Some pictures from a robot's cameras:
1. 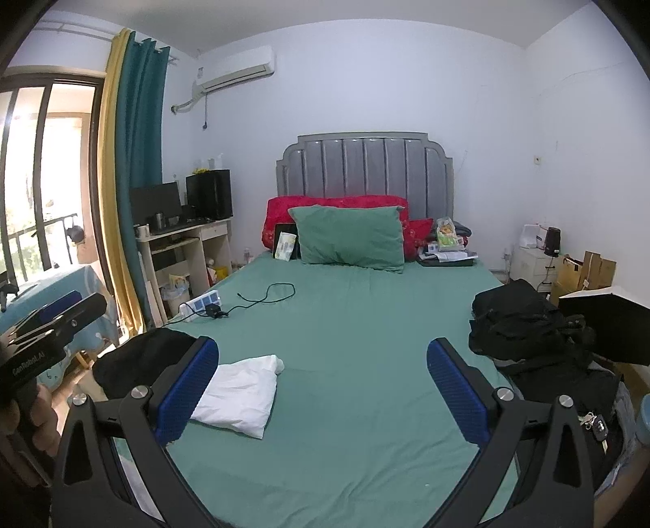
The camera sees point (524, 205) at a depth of 1.66 metres.
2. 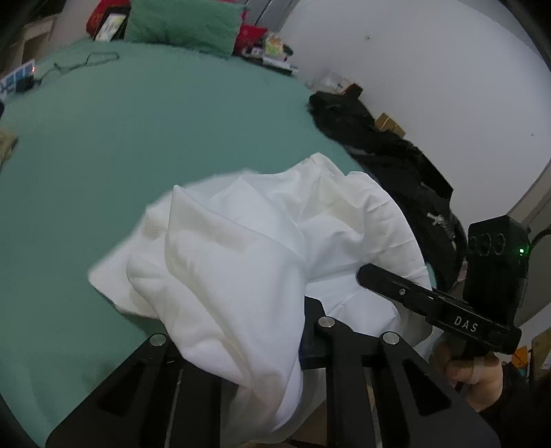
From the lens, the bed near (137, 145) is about 0.23 metres away.
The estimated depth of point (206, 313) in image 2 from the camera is 0.07 metres.
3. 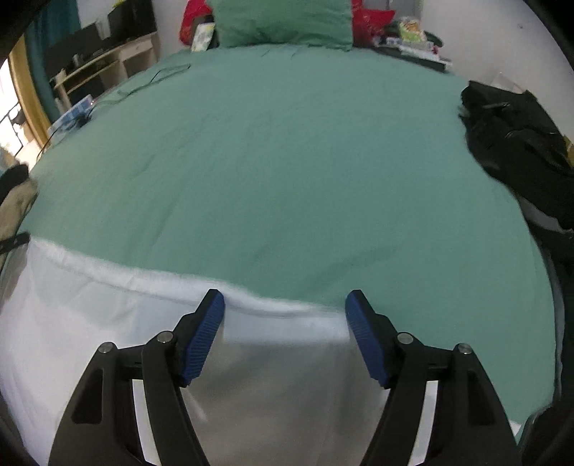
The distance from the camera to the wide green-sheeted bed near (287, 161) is 0.19 metres.
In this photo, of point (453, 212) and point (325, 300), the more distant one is point (453, 212).
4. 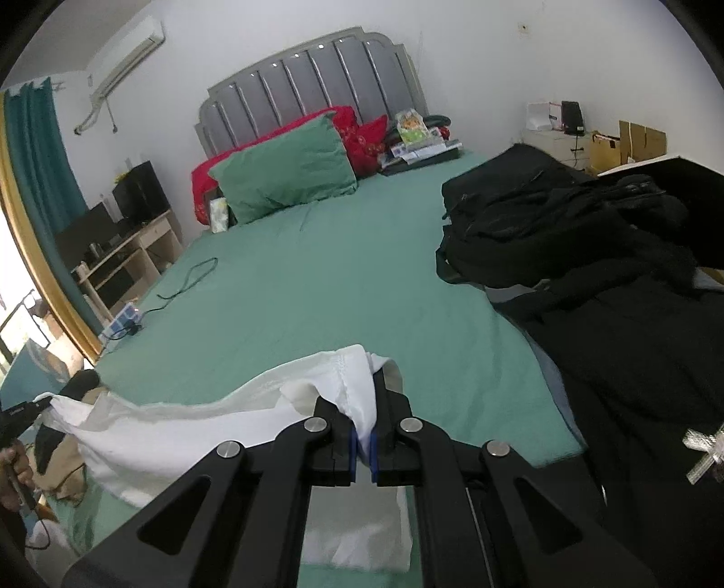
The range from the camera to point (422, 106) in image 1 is 1.60 metres.
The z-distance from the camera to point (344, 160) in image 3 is 0.19 metres.
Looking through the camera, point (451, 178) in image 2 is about 1.29 metres away.
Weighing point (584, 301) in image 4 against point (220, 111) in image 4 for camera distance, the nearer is point (584, 301) in image 4.
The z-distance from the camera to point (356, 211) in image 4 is 0.80 metres.
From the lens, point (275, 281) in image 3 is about 0.13 metres away.
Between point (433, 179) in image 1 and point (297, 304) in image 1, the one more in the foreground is point (297, 304) in image 1.
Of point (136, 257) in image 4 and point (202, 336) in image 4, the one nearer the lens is point (202, 336) in image 4.
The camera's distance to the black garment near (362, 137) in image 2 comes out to 0.56 metres.
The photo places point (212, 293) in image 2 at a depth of 0.08 metres.
